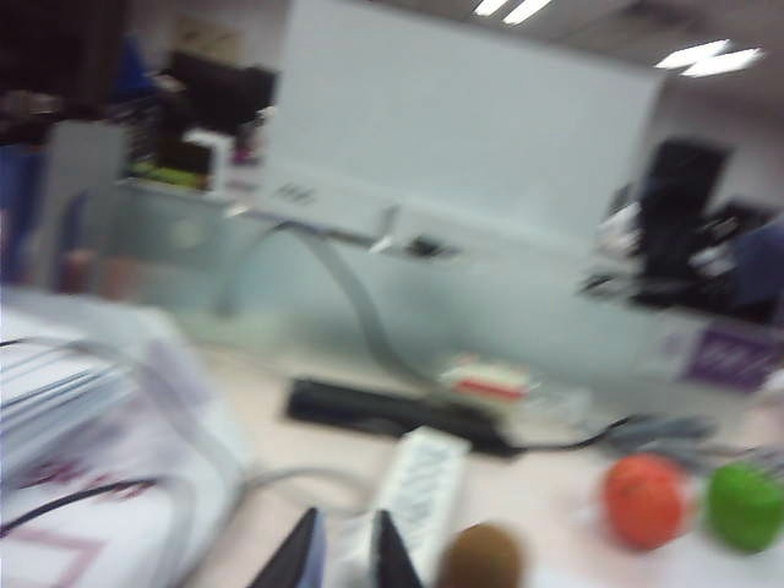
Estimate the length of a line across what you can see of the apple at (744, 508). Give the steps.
Physical size: about 9.2 cm
Edge pixels: (744, 457), (744, 553)
Size in pixels = 553 - 457 = 96 px
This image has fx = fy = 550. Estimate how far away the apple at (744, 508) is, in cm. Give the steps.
Depth = focal length * physical size / size in pixels = 550 * 9.2 / 96 = 52.7 cm
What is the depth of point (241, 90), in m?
3.720
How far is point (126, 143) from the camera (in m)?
0.609
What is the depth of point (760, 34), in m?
4.225
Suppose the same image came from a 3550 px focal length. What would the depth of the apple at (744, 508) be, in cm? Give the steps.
Depth = focal length * physical size / size in pixels = 3550 * 9.2 / 96 = 340.2 cm
